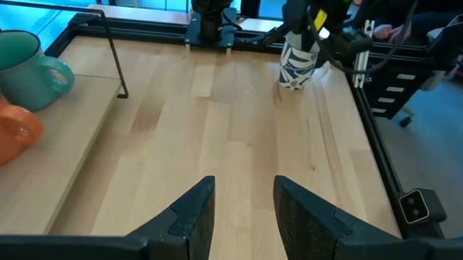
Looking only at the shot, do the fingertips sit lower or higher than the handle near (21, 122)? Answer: The fingertips are lower in the shot.
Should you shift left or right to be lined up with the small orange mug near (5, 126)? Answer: Left, that's it.
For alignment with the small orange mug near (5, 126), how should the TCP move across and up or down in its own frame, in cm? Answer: You'd move 30.5 centimeters to the left and 4.0 centimeters down.
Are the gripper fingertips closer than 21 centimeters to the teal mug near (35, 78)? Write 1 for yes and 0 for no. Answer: 0
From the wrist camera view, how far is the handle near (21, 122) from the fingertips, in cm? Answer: Approximately 36.3 centimeters.
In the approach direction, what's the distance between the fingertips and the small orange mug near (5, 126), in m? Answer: 0.229 meters.
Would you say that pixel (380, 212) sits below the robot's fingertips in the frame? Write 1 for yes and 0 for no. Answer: 1.
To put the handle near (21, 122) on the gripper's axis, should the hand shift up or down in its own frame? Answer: To aim directly at the handle near (21, 122), the end effector must shift, in its own frame, down.
